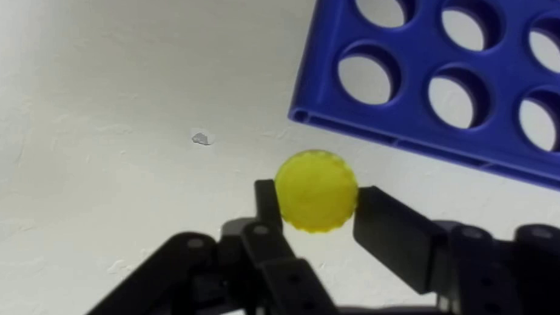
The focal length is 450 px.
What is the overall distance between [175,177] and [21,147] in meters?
0.12

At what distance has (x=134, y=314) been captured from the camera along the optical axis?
0.293 ft

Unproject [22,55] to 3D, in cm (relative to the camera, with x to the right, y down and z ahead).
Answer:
(-20.0, -7.9, 32.8)

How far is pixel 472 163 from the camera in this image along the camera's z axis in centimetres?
18.1

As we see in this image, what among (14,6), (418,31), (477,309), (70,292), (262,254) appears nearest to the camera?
(477,309)

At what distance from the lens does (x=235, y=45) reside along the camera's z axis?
362 mm

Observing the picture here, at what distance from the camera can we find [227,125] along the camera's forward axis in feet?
1.14

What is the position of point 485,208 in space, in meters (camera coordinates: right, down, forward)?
(0.164, 0.041, 0.377)

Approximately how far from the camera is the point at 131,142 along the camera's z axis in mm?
331

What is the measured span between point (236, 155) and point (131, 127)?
0.277 ft

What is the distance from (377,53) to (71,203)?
0.25 m

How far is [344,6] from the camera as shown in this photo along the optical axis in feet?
0.57

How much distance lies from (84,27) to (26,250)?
0.579 feet

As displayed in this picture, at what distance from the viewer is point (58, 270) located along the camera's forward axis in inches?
12.01

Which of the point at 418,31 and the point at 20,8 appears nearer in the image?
the point at 418,31

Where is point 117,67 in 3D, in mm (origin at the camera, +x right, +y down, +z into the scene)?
(-128, -71, 340)

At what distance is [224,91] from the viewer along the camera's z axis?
0.35 metres

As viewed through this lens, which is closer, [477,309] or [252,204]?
[477,309]

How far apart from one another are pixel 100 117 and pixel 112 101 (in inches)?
0.61

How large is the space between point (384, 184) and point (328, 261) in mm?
77

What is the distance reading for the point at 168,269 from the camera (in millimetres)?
103

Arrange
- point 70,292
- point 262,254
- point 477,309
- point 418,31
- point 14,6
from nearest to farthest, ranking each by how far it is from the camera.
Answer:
point 477,309 < point 262,254 < point 418,31 < point 70,292 < point 14,6

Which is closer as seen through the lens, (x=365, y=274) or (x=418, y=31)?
(x=418, y=31)
